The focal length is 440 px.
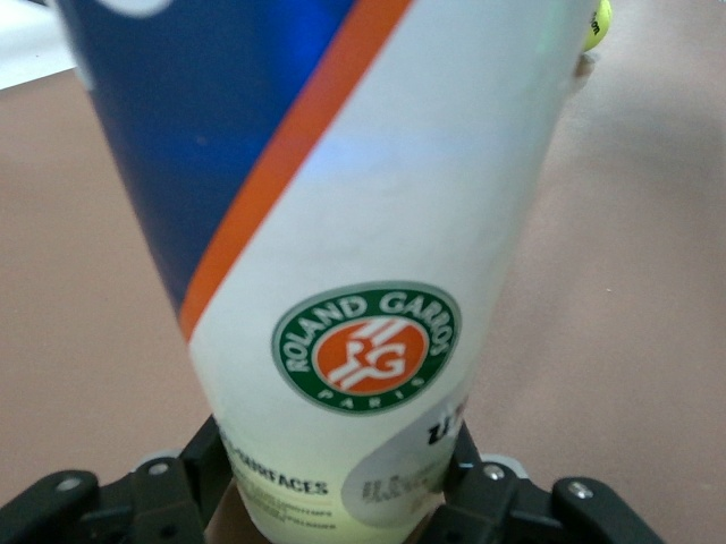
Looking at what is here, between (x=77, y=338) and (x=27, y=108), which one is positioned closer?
(x=77, y=338)

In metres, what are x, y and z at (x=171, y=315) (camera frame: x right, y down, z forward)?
(-0.098, 0.020, 0.221)

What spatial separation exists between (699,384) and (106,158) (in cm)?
39.5

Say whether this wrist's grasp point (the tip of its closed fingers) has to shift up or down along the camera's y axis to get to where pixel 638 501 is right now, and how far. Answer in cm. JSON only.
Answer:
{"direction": "down", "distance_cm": 2.4}

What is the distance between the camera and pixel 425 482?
111 millimetres

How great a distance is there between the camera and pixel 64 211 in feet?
0.908

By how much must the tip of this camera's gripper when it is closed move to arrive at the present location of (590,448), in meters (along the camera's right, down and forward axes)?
(0.103, 0.009, 0.017)

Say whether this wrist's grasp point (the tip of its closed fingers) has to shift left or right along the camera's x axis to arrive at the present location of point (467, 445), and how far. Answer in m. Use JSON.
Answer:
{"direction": "right", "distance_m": 0.040}

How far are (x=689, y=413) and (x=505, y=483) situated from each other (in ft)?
0.461

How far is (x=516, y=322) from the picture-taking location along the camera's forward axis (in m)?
0.228

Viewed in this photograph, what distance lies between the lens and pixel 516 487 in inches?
4.17

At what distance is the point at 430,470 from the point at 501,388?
4.03 inches

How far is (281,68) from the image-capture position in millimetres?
46

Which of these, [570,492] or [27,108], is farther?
[27,108]

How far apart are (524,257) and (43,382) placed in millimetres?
255

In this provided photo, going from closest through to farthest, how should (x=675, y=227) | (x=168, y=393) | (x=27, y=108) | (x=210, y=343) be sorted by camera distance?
(x=210, y=343)
(x=168, y=393)
(x=675, y=227)
(x=27, y=108)

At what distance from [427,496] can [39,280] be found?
9.08 inches

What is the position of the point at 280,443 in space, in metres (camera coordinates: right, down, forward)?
(-0.017, 0.033, 0.086)

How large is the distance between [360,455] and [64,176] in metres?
0.321

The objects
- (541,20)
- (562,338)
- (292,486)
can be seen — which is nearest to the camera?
(541,20)

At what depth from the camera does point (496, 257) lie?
0.073 m

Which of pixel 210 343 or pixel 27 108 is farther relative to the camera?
pixel 27 108

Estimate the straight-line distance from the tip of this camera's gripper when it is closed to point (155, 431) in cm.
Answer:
7.6

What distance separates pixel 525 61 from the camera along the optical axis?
52mm

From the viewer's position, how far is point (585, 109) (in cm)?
42.8

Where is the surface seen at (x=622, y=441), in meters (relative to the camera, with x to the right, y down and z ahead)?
(0.108, 0.069, 0.184)

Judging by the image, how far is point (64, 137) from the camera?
0.343m
